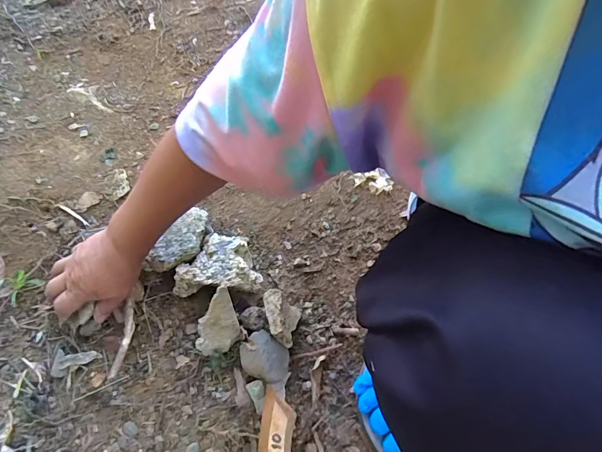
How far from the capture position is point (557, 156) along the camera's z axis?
150mm

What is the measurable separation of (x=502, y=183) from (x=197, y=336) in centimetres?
40.8

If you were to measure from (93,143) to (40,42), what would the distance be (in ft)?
0.946

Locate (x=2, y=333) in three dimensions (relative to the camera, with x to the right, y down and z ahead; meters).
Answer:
(-0.392, 0.141, 0.460)

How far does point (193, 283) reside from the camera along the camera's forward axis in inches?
18.65

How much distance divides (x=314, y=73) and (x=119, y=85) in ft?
1.885

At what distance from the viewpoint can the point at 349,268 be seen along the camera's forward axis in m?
0.557

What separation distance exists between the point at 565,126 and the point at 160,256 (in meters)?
0.437

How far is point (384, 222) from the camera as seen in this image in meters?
0.582

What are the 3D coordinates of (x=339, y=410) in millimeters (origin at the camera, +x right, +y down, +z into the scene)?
(44, 227, 483)

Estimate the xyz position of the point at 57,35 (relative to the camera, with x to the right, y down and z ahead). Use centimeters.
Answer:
(-47.3, -36.9, 68.5)

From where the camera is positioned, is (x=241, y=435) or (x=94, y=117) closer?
(x=241, y=435)

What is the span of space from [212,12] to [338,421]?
711 millimetres

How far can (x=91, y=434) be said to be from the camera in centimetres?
41.8

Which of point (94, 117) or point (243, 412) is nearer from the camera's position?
point (243, 412)

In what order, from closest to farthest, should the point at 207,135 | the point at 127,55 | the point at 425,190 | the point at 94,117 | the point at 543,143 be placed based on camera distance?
the point at 543,143, the point at 425,190, the point at 207,135, the point at 94,117, the point at 127,55

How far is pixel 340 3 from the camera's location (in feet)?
0.579

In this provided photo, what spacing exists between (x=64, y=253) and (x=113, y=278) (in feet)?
0.474

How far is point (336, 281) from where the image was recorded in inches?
21.58

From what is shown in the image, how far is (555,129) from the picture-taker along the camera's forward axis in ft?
0.480

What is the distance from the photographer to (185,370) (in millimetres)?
468

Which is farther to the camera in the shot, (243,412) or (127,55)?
(127,55)

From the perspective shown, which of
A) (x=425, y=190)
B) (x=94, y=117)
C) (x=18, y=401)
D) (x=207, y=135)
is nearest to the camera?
(x=425, y=190)
